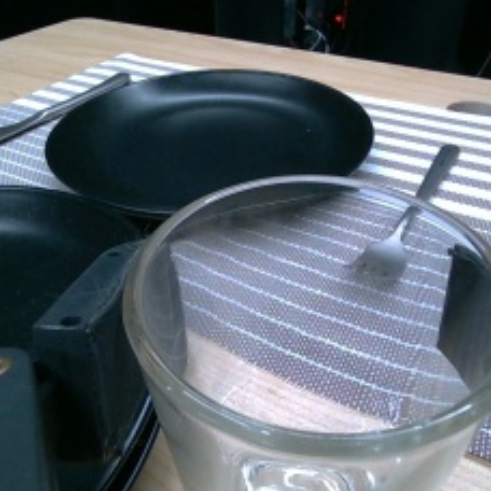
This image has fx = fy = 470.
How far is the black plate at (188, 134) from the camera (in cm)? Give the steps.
True size ≈ 20.9 cm
Edge pixels: (55, 173), (354, 101)
Size in the image = √((354 - 55)² + (173 - 101)²) = 308 px
Depth = focal length × true size / size in the image = 470 × 20.9 / 308 = 31.9 cm
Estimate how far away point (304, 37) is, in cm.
174.4
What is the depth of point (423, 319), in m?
0.10
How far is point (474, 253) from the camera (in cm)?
8.8
